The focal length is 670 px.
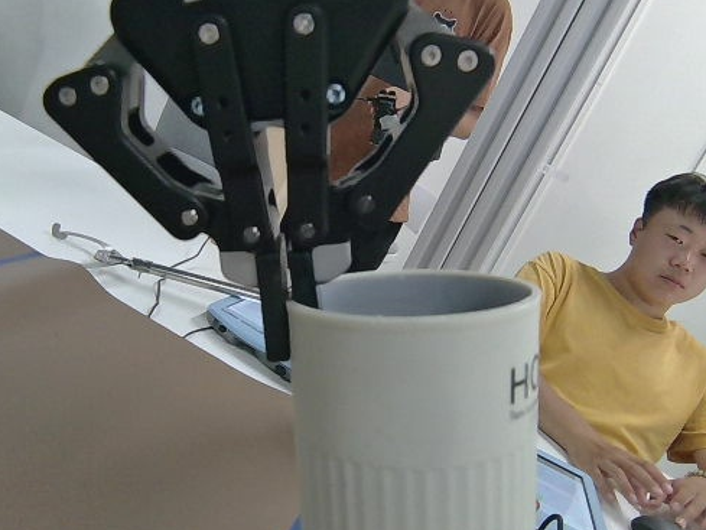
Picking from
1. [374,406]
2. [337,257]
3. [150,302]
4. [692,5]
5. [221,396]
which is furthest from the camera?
[692,5]

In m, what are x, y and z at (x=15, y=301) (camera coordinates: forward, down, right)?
(0.618, 0.034, -0.320)

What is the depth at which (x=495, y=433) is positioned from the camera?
186 mm

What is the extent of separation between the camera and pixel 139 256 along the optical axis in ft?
3.636

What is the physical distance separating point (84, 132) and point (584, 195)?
2401 millimetres

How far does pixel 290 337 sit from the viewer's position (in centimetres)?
20.3

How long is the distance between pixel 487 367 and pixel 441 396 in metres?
0.015

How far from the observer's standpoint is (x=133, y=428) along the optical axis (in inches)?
20.87

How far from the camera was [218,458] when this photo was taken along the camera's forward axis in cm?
54.6

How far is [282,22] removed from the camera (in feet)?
0.579

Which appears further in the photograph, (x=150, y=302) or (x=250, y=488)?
(x=150, y=302)

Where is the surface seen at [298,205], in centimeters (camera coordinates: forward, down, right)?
(19.3, -1.7, -1.6)

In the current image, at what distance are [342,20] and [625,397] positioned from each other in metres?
1.342

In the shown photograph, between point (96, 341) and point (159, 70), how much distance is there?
0.493m

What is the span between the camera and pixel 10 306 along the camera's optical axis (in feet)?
1.991

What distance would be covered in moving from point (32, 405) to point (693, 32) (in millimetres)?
2369

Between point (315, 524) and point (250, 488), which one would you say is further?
point (250, 488)

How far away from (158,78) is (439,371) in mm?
112

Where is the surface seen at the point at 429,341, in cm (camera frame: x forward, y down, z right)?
(17.5, 2.0, 2.0)

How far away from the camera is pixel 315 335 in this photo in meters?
0.187

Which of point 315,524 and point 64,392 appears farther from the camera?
point 64,392

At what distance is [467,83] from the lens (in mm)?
180

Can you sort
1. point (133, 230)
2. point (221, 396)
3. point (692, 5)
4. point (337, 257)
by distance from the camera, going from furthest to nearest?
point (692, 5) → point (133, 230) → point (221, 396) → point (337, 257)
